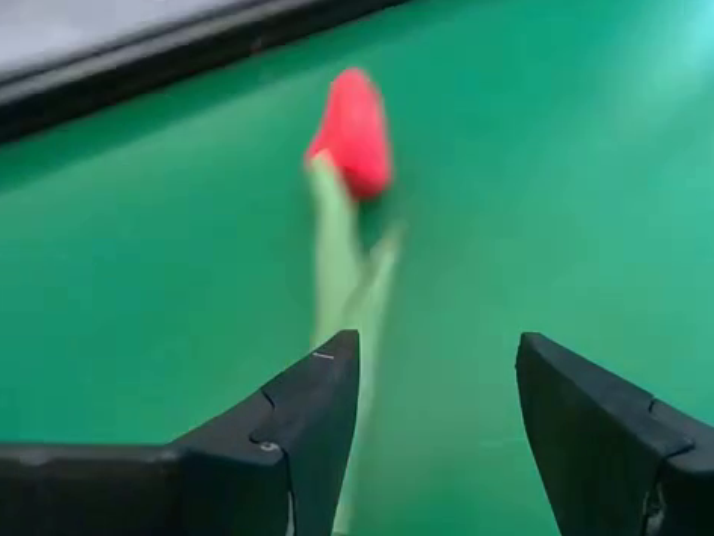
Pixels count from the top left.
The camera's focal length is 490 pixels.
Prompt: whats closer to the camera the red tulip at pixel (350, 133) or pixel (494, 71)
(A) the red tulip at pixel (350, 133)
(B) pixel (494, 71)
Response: A

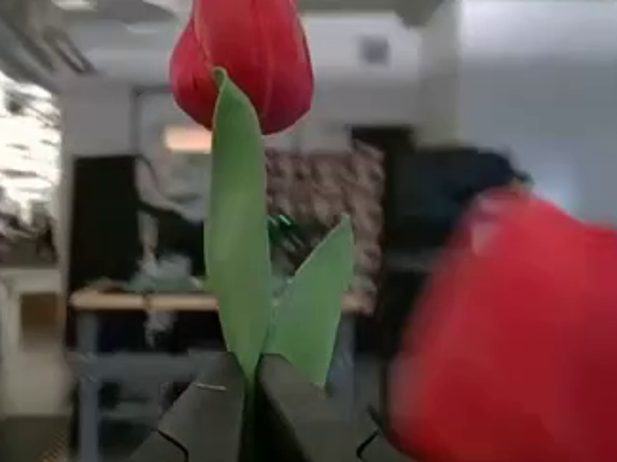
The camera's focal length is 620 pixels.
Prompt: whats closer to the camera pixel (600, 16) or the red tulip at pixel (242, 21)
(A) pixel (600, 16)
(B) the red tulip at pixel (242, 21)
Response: B

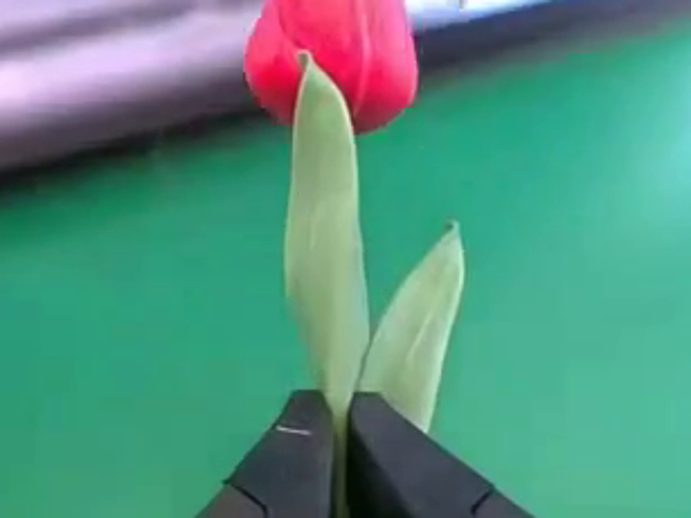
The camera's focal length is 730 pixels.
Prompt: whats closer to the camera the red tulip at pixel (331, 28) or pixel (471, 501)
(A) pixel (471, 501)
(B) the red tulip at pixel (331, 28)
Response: A

